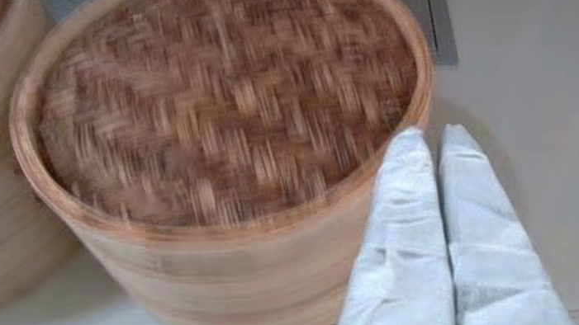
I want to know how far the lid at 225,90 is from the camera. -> 368 millimetres
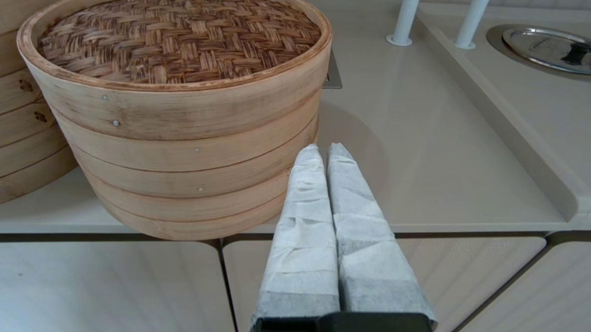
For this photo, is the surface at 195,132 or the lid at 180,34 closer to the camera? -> The surface at 195,132
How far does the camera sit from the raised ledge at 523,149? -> 456 millimetres
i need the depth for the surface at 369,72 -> 620 millimetres
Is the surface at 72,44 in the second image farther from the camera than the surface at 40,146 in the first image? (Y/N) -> N
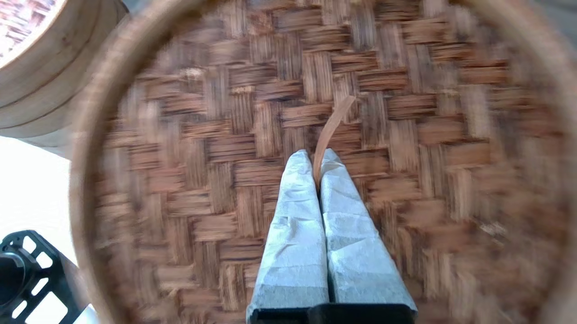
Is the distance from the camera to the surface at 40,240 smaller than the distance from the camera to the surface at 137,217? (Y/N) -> N
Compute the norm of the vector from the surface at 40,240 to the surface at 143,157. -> 530 millimetres
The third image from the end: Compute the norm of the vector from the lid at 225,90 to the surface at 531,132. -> 341 millimetres
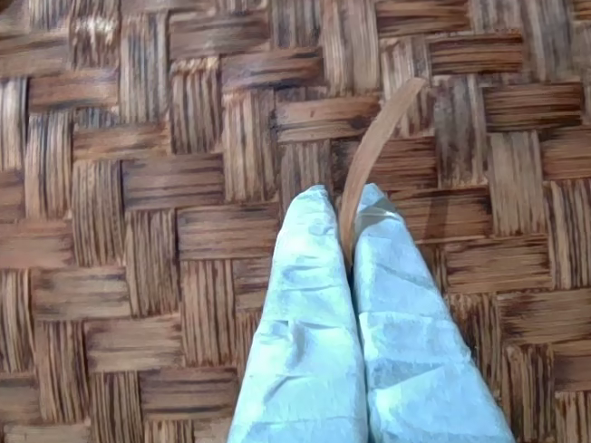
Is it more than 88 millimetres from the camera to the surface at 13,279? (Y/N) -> Y
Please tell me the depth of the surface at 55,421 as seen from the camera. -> 174 millimetres
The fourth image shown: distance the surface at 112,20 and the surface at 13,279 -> 83 millimetres
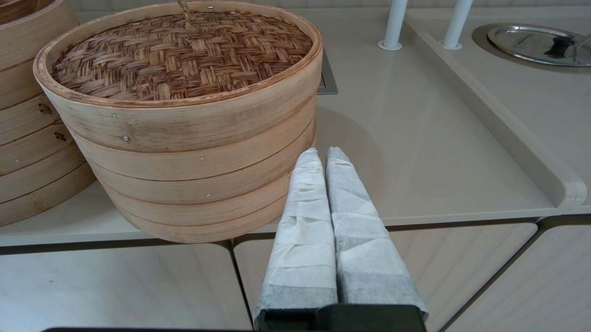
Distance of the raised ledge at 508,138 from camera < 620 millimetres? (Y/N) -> Y
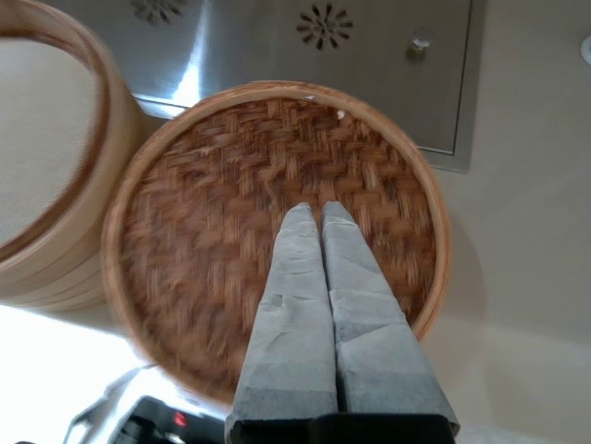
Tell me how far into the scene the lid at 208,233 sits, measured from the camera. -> 325 millimetres
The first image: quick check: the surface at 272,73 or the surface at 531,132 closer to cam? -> The surface at 272,73
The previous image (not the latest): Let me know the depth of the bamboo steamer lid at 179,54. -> 282 millimetres
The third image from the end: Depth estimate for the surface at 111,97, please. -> 174 millimetres
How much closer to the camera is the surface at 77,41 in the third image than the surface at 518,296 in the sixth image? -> 107 millimetres
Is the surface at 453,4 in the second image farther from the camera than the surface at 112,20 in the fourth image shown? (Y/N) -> Y
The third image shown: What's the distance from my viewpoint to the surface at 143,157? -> 177 millimetres
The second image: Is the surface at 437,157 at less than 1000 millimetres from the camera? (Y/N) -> Y
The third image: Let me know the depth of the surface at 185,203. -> 174 millimetres
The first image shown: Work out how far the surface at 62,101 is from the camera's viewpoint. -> 395 millimetres
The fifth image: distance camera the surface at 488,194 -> 404 millimetres
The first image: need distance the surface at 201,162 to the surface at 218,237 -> 57 millimetres
